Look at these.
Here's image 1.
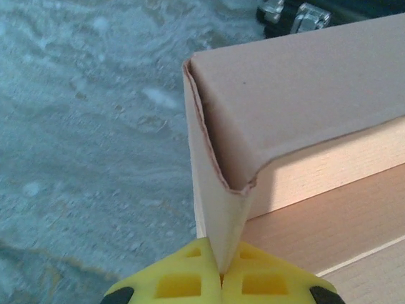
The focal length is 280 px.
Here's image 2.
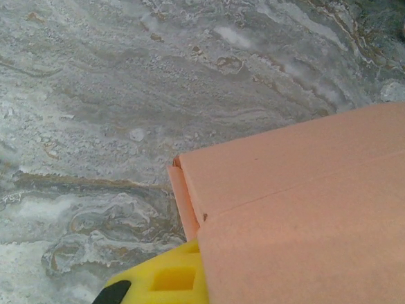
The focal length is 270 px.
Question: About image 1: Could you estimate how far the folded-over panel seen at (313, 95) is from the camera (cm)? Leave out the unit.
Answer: 6.0

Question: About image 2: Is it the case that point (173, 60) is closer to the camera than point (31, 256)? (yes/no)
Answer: No.

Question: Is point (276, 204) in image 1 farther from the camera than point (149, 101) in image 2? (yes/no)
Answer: No.

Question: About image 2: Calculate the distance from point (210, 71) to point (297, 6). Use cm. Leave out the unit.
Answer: 10.3

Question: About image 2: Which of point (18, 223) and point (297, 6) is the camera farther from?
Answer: point (297, 6)

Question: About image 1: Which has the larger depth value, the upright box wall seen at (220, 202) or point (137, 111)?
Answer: point (137, 111)

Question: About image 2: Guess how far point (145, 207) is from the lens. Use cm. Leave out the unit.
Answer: 19.8

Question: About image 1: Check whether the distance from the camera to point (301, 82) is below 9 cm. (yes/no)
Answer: Yes.

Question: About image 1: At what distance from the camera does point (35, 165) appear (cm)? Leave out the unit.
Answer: 20.3

